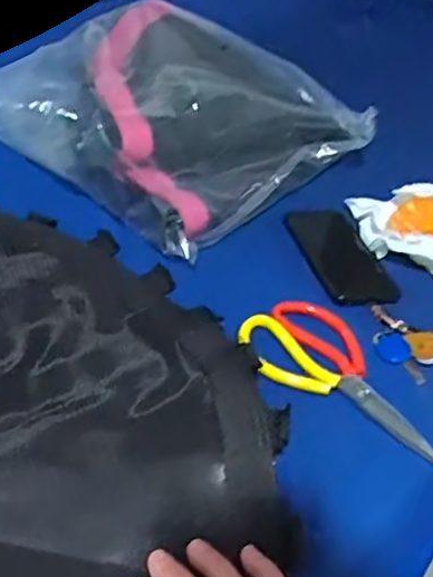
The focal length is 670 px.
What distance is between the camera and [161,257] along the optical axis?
69.8cm

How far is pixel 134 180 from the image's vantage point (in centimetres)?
69.6

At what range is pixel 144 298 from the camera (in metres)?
0.648

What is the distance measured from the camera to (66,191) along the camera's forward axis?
30.22 inches

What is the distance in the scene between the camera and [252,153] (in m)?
0.817

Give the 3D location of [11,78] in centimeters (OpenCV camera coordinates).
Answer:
(-26.1, -26.6, 85.7)

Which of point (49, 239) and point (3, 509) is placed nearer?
point (3, 509)

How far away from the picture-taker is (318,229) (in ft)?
2.610

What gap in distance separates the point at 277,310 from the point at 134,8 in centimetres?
57.3

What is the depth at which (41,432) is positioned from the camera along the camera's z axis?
50.3 centimetres

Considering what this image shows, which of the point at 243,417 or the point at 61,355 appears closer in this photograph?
the point at 243,417

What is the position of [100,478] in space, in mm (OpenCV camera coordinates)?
(-85, 139, 478)

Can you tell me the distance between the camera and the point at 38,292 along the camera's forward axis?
634 millimetres

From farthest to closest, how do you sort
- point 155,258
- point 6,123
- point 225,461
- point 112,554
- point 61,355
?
point 6,123, point 155,258, point 61,355, point 225,461, point 112,554

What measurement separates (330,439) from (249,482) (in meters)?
0.126

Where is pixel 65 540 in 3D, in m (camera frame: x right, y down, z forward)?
(-0.103, 0.172, 0.440)

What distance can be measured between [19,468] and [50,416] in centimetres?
5.2

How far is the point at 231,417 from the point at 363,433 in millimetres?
132

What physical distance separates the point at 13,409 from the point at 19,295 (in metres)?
0.145

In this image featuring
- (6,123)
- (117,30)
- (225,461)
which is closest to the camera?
(225,461)

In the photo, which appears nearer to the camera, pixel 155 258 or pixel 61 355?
pixel 61 355

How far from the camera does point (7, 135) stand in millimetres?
817

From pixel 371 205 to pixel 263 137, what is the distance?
15.2 centimetres
